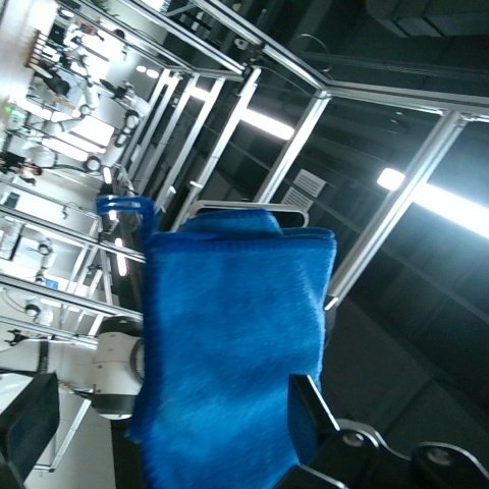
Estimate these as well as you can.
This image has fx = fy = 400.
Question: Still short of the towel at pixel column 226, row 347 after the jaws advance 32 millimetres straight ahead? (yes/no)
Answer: No

